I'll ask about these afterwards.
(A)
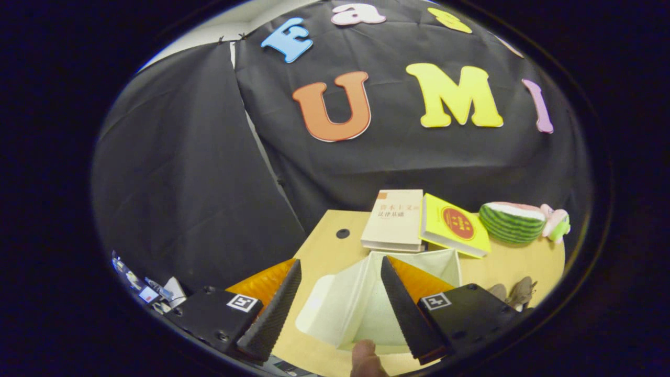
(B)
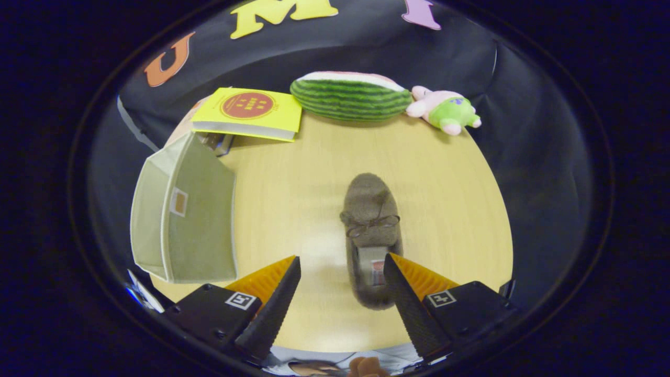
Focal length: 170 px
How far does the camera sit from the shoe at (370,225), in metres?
around 0.215 meters
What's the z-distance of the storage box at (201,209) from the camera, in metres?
around 0.192 meters
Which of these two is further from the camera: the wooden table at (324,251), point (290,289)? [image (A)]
the wooden table at (324,251)
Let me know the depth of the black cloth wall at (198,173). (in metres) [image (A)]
around 0.601 meters
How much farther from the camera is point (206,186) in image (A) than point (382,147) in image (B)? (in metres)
0.269 meters
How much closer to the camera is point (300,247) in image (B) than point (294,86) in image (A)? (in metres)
0.386 meters
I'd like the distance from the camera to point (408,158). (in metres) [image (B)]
around 0.350 meters
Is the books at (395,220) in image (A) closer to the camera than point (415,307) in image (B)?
no
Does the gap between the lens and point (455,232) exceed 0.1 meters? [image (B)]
yes
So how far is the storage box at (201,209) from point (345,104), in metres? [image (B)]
around 0.354 meters
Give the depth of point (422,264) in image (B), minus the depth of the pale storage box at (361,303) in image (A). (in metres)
-0.037 meters
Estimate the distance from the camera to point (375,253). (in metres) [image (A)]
around 0.362 meters
